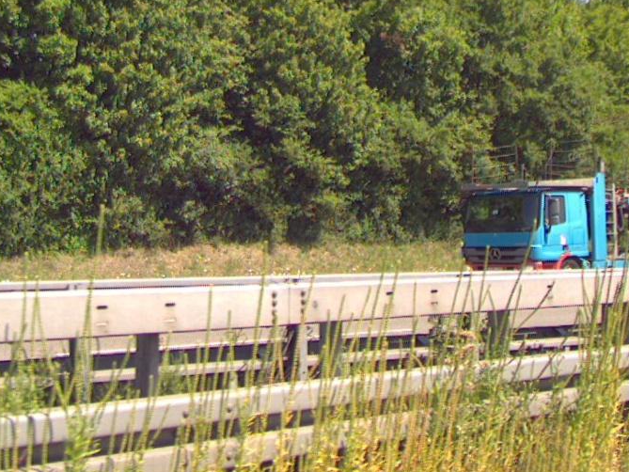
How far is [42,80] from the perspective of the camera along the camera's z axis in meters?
28.3

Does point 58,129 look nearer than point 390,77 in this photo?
Yes

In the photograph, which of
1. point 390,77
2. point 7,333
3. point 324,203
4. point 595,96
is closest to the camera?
point 7,333

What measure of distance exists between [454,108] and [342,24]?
8.04 metres

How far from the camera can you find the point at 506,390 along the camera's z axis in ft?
16.2

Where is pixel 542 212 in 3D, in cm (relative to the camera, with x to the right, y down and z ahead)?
(594, -64, 2597)

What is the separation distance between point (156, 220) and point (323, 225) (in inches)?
315

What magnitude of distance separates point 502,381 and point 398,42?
34.3 m

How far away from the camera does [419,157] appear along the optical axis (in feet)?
124

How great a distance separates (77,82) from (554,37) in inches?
921

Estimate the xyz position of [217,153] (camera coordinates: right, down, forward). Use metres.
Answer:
(-3.33, -2.67, 31.22)

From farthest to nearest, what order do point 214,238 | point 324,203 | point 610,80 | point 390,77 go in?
point 610,80
point 390,77
point 324,203
point 214,238

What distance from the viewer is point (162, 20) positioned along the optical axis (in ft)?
96.8

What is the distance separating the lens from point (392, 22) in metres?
37.3

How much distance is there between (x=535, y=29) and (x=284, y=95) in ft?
68.0

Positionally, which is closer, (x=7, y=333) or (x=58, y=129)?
(x=7, y=333)

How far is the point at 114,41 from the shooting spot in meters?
28.8

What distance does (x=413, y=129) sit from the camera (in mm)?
36649

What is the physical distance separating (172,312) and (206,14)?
3185cm

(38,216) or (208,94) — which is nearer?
(38,216)

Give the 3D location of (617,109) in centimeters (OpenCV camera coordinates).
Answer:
(1514, -626, 5031)

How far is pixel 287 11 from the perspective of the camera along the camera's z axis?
33.3 metres

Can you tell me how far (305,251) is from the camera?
3345cm
